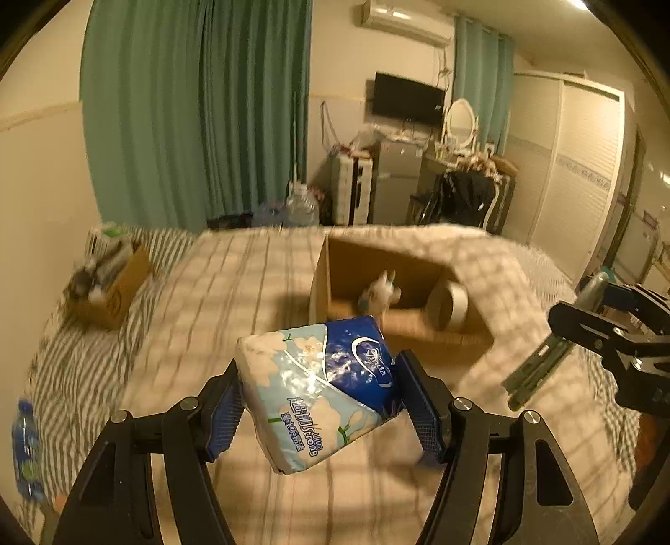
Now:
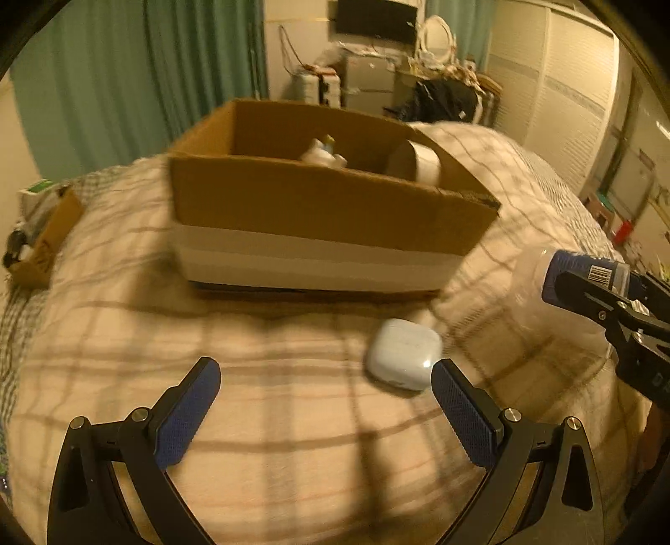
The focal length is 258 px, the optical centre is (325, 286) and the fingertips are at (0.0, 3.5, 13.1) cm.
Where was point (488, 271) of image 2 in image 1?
[487, 373]
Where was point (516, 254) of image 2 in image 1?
[508, 358]
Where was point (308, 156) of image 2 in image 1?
[377, 286]
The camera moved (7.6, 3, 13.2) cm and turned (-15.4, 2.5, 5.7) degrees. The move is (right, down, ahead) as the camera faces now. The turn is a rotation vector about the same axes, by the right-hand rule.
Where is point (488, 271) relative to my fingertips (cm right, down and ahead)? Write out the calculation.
In image 1: (487, 373)
Lens distortion: too large to triangulate
Depth: about 21.1 cm
Right of the camera: about 15.7 cm
Down from the camera: about -1.5 cm
Offset = (right, down, depth) - fingertips = (15.7, -1.5, 21.1) - (0.0, 3.5, 13.1) = (15.7, -5.0, 8.0) cm
Is that point where the fingertips would close? no
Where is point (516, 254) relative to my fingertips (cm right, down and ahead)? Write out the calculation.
In image 1: (508, 358)
Lens distortion: too large to triangulate
Depth: about 21.2 cm
Right of the camera: about 19.9 cm
Down from the camera: about -3.4 cm
Offset = (right, down, depth) - fingertips = (19.9, -3.4, 21.2) - (0.0, 3.5, 13.1) = (19.9, -6.9, 8.1) cm
Is that point where the fingertips would close? no
